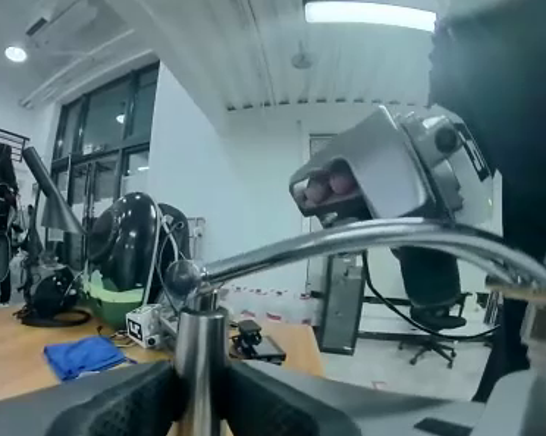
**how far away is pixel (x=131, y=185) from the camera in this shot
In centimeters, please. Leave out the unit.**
349

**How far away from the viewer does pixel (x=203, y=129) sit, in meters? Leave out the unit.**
3.09

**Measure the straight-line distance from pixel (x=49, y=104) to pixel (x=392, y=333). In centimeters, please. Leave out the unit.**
853

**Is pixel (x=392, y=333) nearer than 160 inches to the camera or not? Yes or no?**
yes

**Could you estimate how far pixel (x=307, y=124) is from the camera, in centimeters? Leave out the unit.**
305

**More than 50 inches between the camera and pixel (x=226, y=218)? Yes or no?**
yes

